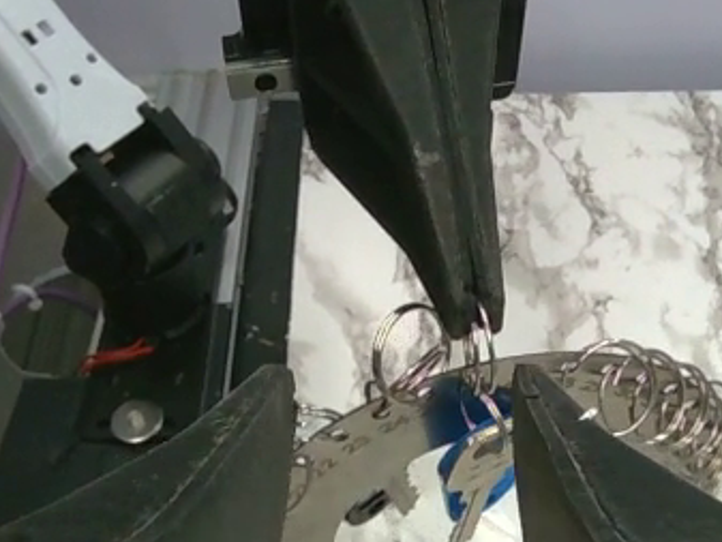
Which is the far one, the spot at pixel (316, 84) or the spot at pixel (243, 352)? spot at pixel (243, 352)
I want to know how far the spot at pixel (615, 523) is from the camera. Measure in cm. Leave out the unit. 7.7
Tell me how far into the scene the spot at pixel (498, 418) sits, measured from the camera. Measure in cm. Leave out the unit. 18.4
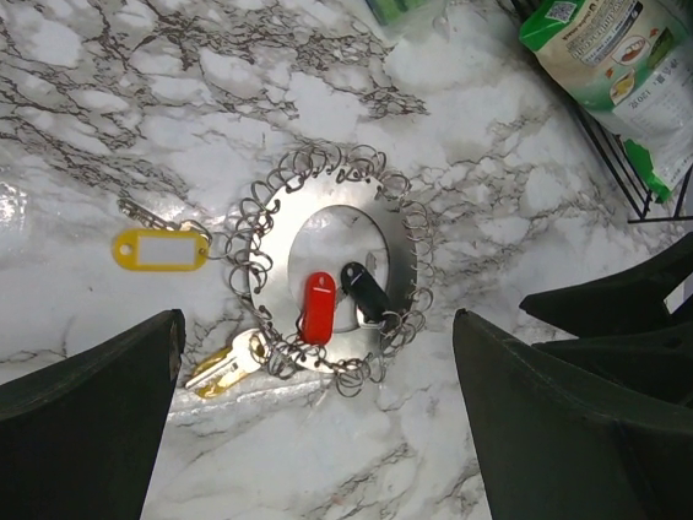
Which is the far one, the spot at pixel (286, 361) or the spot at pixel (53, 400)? spot at pixel (286, 361)
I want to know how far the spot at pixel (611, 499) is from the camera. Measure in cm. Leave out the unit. 6.6
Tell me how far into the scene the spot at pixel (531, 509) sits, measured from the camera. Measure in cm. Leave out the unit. 9.2
